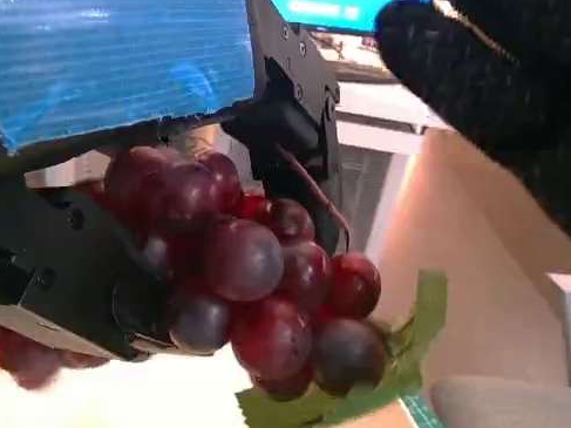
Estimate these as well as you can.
- Give the 3D distance separating the point at (x=142, y=423) and the point at (x=330, y=28). Tell me briefly.
- It comes to 106.3 cm.
- Distance from camera to the point at (x=143, y=407): does it exceed 10 cm?
- Yes.
- In this picture, how far from the camera is the point at (x=367, y=243)? Tell me briefly.
- The point at (x=367, y=243) sits about 153.9 cm away.
- Guess how far the point at (x=69, y=420) is from the lens. Tell me briefly.
- Approximately 26.2 cm.
